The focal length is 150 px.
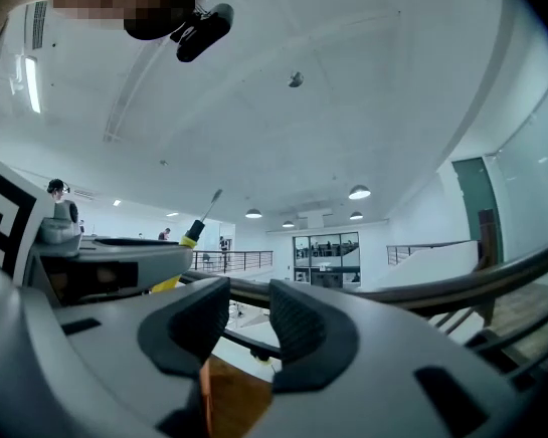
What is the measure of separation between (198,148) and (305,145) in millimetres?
2259

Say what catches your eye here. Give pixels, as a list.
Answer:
- screwdriver (194, 225)

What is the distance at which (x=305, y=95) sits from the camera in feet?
6.044

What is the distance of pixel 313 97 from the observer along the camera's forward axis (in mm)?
1875

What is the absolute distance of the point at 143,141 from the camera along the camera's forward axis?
2254 millimetres

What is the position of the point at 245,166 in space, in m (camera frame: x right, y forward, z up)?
(-0.676, 3.529, 1.293)

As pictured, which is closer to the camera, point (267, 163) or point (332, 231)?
point (267, 163)

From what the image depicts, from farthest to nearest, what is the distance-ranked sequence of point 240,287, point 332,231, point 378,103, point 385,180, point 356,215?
1. point 332,231
2. point 356,215
3. point 385,180
4. point 378,103
5. point 240,287

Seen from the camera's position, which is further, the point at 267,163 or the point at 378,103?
the point at 267,163

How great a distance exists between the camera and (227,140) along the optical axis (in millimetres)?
2669

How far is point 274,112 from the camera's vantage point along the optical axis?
2.122m

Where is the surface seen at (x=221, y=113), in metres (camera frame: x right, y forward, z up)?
(-0.822, 2.049, 1.738)

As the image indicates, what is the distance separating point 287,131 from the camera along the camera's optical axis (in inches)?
99.76

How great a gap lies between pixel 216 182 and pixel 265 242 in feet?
12.092

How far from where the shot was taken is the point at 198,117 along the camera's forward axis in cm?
204.4

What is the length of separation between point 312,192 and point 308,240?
2590 millimetres

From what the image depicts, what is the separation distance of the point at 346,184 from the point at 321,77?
10.797ft

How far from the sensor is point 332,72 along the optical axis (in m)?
1.460
